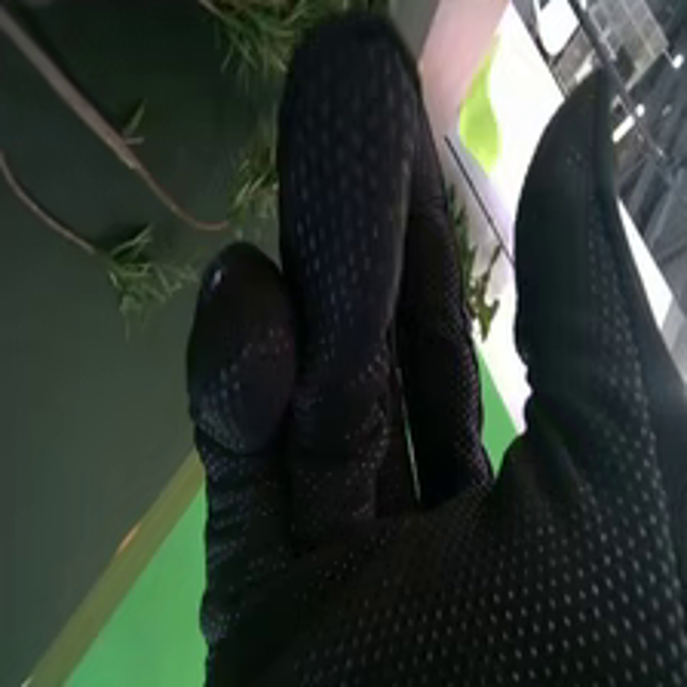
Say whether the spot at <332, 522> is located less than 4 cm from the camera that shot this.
No

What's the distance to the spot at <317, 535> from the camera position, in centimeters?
6.9 cm

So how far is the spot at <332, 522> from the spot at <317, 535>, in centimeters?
0.3 cm

